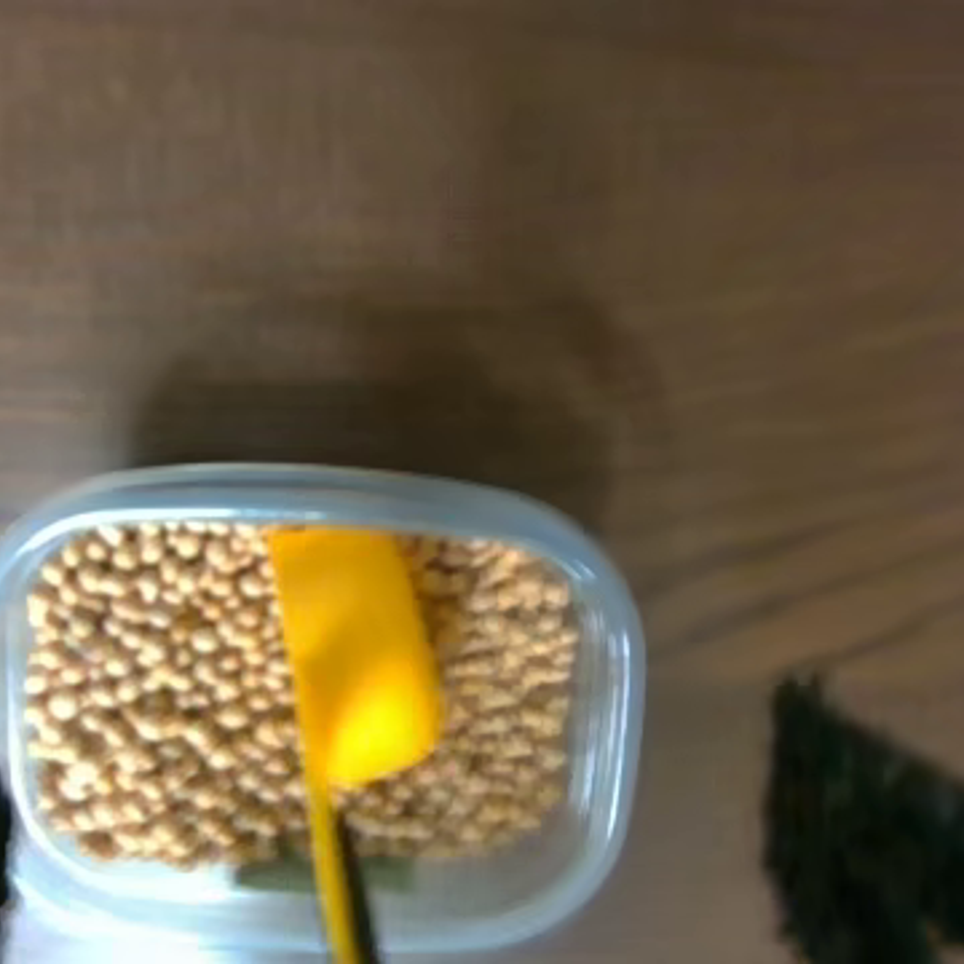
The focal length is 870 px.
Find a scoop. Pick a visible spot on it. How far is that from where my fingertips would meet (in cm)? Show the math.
Where the fingertips would meet: pixel (360, 796), depth ≈ 9.5 cm
Scoop: pixel (365, 684), depth ≈ 20.1 cm
Ahead = object depth - fingertip depth = 20.1 - 9.5 = 10.6 cm
Right of the fingertips ≈ 0.1 cm
Down from the fingertips ≈ 1.3 cm
Straight-line distance = √(ahead² + right² + down²) = √(10.6² + 0.1² + 1.3²) = 10.7 cm
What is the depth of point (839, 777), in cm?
8.2
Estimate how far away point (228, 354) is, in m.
0.26
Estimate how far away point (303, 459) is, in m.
0.27
